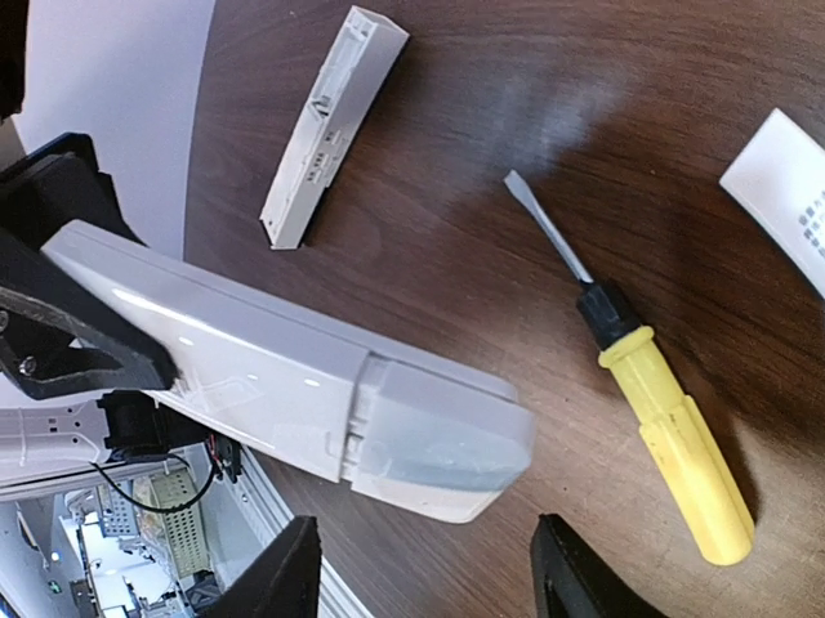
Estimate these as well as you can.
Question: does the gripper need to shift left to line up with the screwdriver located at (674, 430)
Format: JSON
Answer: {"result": false}

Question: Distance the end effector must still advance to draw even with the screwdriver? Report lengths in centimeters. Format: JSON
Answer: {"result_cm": 2.0}

